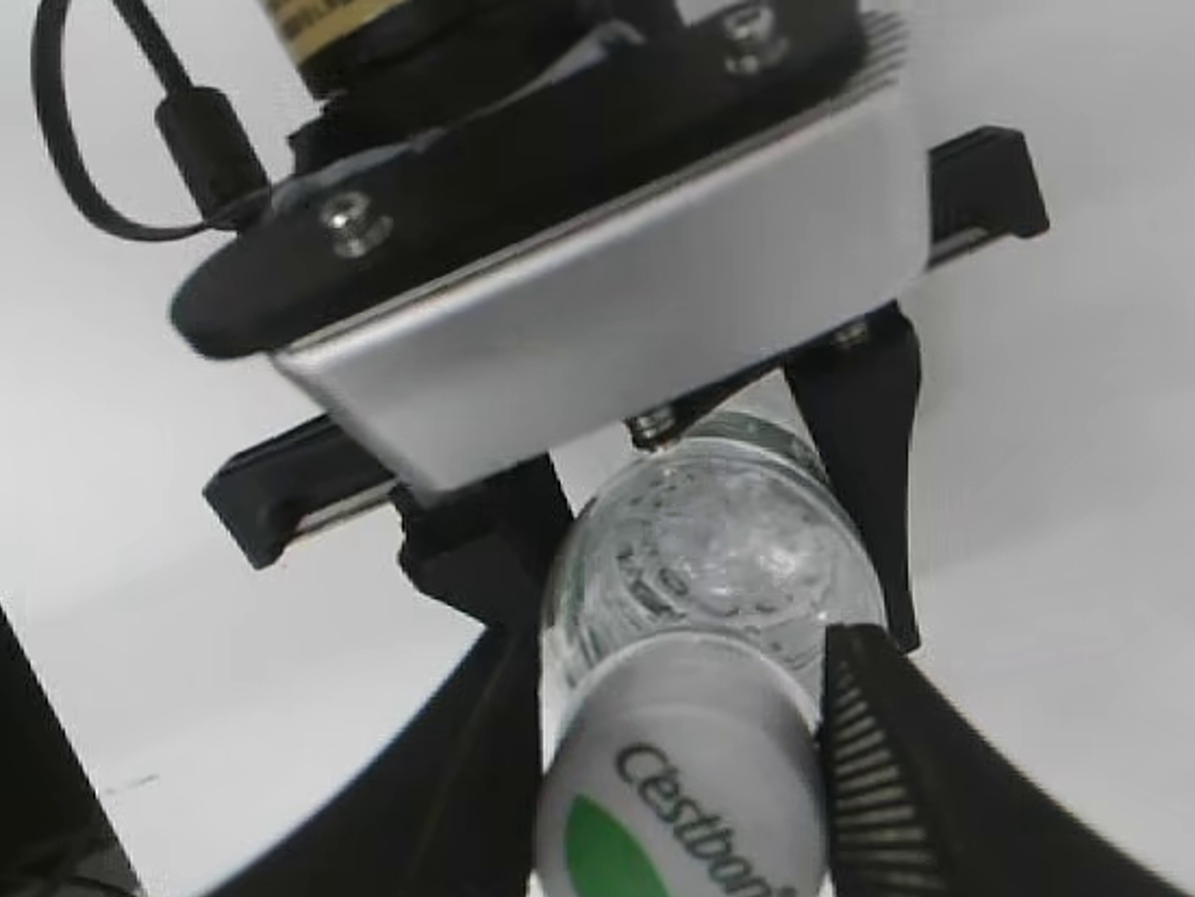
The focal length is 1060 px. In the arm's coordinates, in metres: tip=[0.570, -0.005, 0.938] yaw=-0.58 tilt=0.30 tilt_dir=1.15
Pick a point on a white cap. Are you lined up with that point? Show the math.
White cap: pixel (681, 835)
Going straight down, the gripper lands at: (686, 705)
Gap right in the picture: about 0.000 m
Gap up in the picture: about -0.009 m
Picture right, in the arm's axes = (cos(yaw), sin(yaw)) = (cos(-0.58), sin(-0.58)) = (0.836, -0.548)
Picture up, in the arm's axes = (-sin(yaw), cos(yaw)) = (0.548, 0.836)
Move = gap right * picture right + gap up * picture up = 0.000 * (0.836, -0.548) + (-0.009) * (0.548, 0.836) = (-0.005, -0.008) m
New position = tip + move = (0.570, -0.005) + (-0.005, -0.008) = (0.565, -0.013) m
Length of the move = sqrt((-0.005)^2 + (-0.008)^2) = 0.009 m
Lined up (within 0.02 m)? 0.009 < 0.02, so yes
